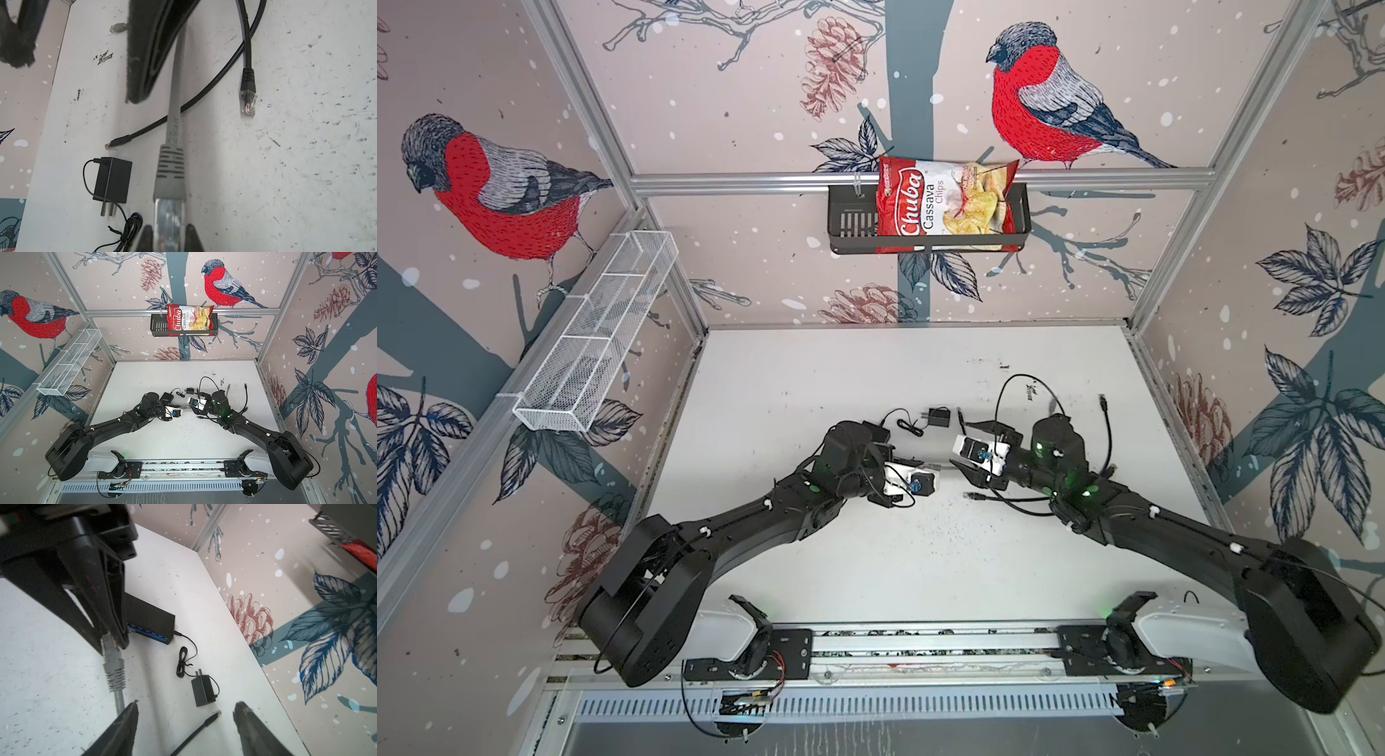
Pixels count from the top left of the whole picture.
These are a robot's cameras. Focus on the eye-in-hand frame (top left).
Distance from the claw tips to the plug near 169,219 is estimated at 0.6 in.
